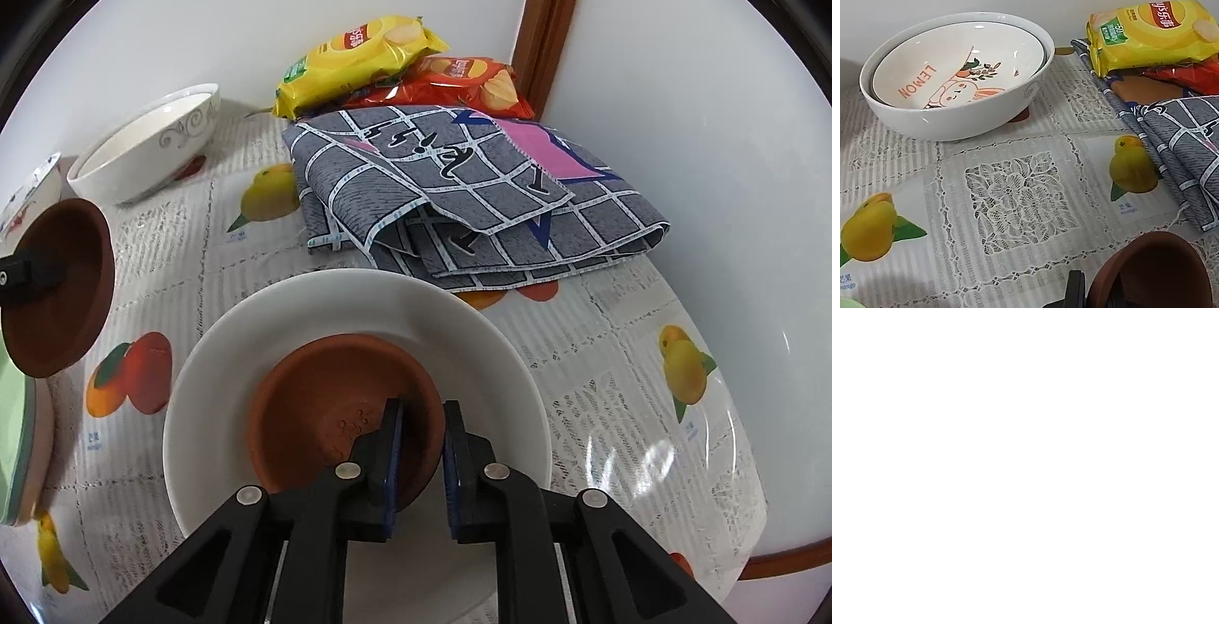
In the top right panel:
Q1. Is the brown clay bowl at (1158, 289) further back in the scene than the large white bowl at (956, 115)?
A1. no

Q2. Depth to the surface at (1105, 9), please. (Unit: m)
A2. ~0.387 meters

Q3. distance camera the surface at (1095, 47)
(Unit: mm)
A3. ~335 millimeters

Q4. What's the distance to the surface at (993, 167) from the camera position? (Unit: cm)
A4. ~25.4 centimeters

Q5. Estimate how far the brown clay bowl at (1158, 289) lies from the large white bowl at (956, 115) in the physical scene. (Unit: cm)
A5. ~18.1 centimeters

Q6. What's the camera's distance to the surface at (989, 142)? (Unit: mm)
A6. ~275 millimeters

